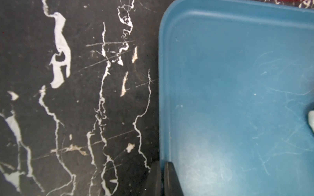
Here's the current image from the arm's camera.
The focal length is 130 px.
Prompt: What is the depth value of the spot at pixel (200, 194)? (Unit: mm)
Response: The depth is 101 mm.

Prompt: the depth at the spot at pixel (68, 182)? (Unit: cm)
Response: Close to 9.6 cm.

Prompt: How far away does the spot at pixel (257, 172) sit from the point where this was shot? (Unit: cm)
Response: Estimated at 10.6 cm.

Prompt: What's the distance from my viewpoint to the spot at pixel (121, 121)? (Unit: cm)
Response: Close to 10.2 cm.

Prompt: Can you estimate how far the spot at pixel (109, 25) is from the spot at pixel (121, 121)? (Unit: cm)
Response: Looks like 7.1 cm.

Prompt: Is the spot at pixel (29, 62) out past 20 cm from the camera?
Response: no

